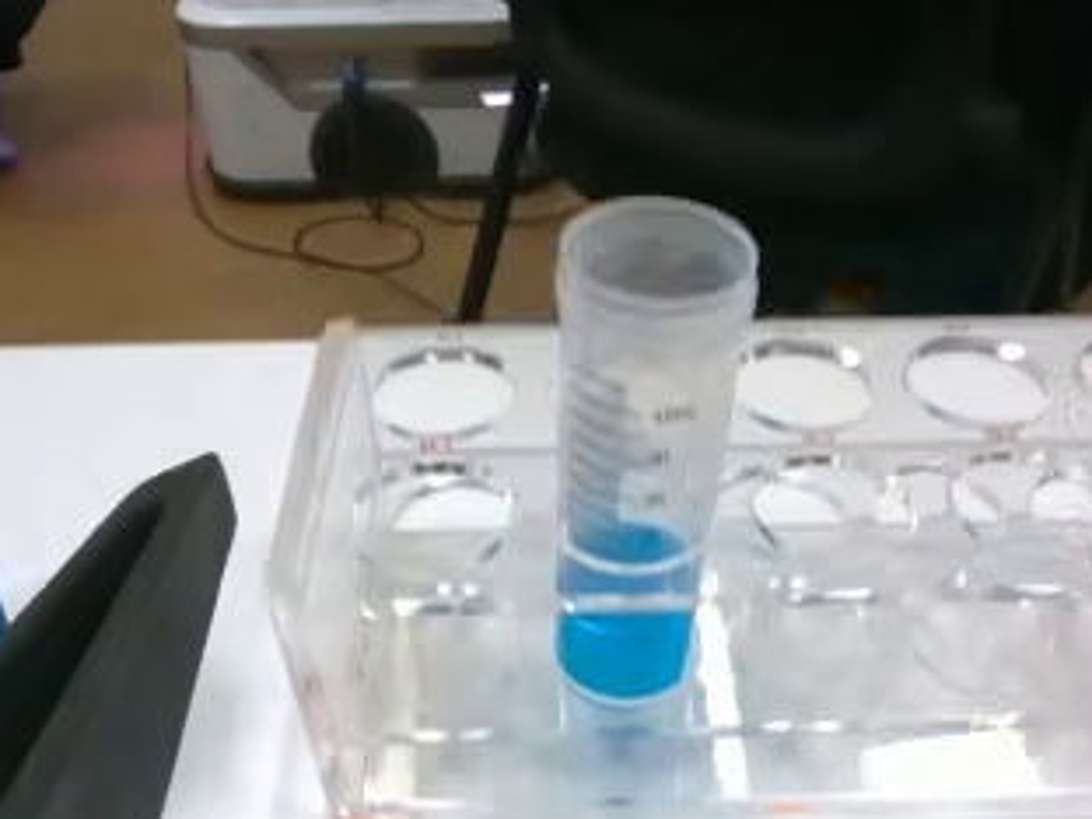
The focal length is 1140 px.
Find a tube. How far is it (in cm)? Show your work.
Position in the image: (642, 474)
Edge pixels: (558, 463), (722, 463)
Apparent size = 722 - 558 = 164 px
Real size ≈ 2.7 cm
Depth = focal length × real size / apparent size = 1140 × 2.7 / 164 = 18.8 cm
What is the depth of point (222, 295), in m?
1.662
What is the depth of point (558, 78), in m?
0.983
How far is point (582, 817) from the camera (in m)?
0.236
